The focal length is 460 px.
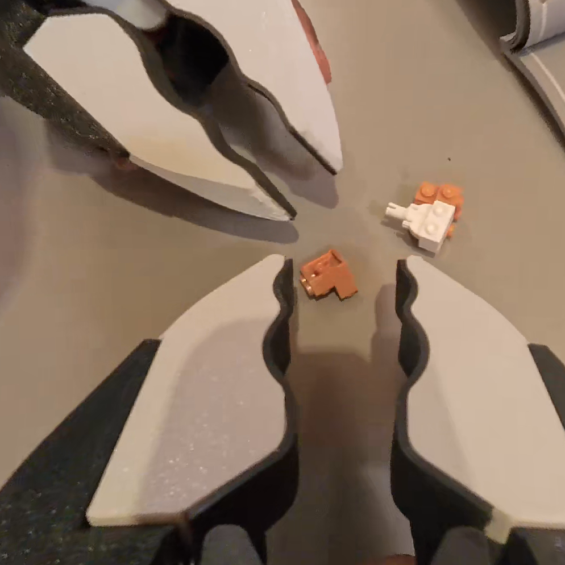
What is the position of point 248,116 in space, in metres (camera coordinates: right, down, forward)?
(-0.013, -0.077, 0.221)

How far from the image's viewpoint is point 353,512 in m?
0.150

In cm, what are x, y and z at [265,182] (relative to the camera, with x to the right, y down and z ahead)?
(-0.4, -3.4, 15.9)

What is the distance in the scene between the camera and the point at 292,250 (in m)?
0.191

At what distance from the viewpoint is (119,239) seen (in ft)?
0.702

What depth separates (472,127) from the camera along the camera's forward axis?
0.190m

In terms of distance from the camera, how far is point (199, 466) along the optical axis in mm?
71

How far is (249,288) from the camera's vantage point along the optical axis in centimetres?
11.1

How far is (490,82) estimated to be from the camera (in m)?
0.195

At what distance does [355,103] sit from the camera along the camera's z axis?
0.209m

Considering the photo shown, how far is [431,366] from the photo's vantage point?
0.084 m

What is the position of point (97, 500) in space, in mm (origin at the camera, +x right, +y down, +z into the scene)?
(-25, 30, 67)
